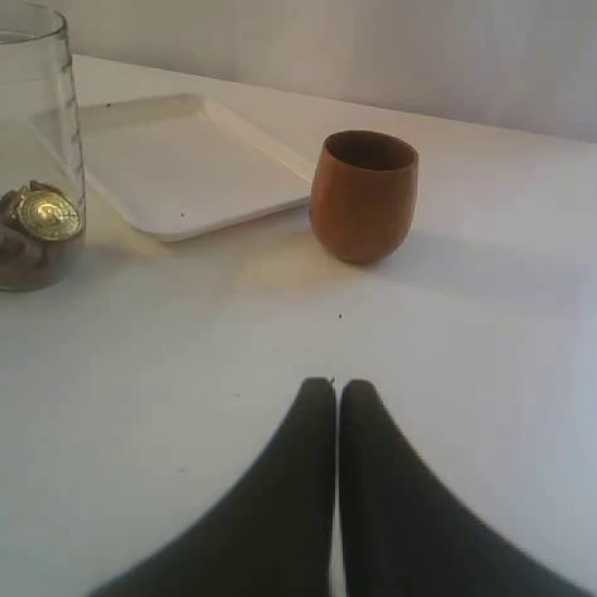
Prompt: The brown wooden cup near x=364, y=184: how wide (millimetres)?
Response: About 70 millimetres

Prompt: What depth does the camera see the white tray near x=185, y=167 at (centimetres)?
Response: About 53.5 centimetres

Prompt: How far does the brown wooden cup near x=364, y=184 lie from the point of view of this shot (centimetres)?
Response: About 39.7 centimetres

